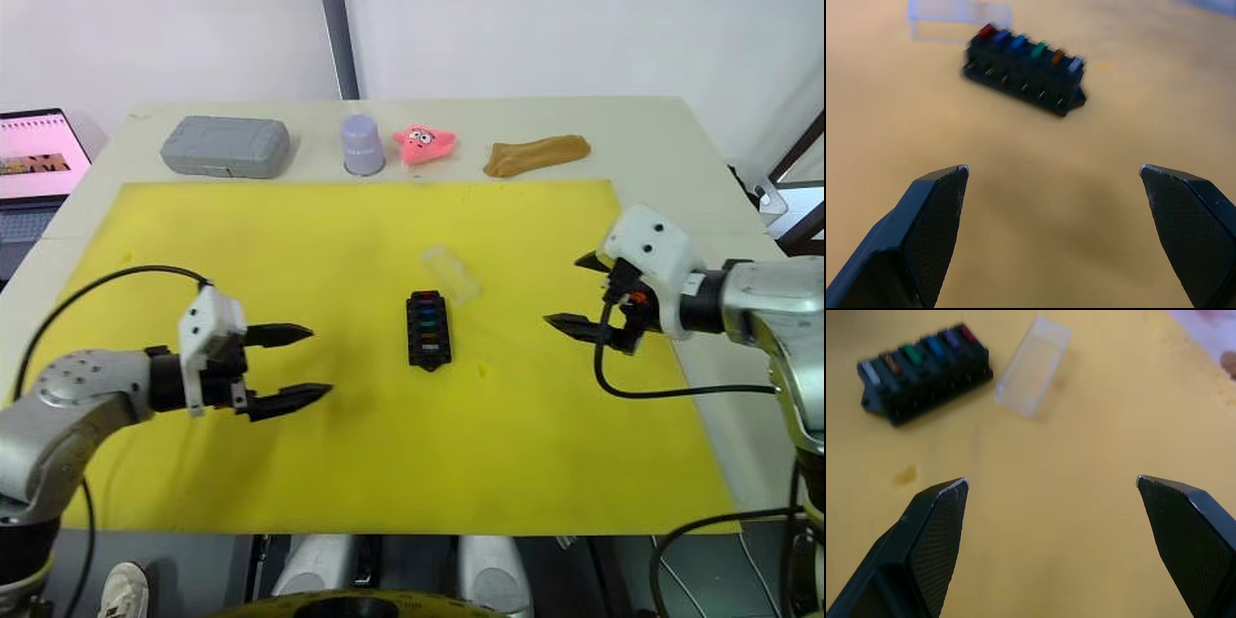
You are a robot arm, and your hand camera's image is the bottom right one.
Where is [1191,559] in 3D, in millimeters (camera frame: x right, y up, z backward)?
(45, -27, -69)

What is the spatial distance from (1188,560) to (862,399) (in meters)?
0.22

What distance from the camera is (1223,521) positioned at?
2.48 inches

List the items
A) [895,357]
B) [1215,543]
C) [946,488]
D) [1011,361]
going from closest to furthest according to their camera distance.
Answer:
[1215,543] → [946,488] → [895,357] → [1011,361]

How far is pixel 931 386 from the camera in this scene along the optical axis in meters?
0.19

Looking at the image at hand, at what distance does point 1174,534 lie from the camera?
0.253 ft

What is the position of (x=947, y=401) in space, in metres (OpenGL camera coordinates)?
(-0.068, 0.049, -0.202)

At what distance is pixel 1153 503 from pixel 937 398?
175 mm

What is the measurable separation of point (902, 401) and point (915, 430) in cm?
2.3

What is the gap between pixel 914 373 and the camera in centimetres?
18.1

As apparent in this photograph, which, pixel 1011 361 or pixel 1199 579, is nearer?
pixel 1199 579

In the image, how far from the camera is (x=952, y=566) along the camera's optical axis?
81 mm

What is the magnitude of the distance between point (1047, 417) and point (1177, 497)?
148 mm

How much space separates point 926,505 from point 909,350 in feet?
0.52

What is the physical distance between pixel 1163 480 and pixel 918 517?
3.23 inches

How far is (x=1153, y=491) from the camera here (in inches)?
3.62

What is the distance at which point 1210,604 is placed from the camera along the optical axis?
0.06 meters

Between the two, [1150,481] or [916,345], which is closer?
[1150,481]

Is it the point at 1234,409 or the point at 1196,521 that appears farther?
the point at 1234,409

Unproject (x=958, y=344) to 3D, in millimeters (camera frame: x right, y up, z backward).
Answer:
(-56, 90, -192)

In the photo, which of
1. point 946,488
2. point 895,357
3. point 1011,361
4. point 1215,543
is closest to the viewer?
point 1215,543

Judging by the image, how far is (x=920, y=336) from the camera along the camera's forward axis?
223 mm

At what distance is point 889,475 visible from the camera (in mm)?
174
